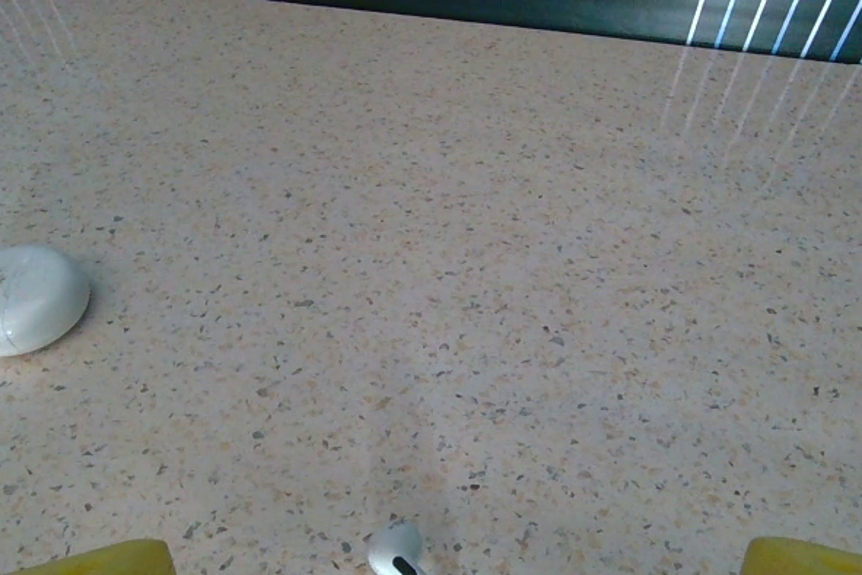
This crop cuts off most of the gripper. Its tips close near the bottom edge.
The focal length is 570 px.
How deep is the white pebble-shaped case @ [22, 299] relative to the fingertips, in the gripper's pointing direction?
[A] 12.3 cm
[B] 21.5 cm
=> [A] 12.3 cm
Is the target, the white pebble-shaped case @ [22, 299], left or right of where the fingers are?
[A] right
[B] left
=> [B] left
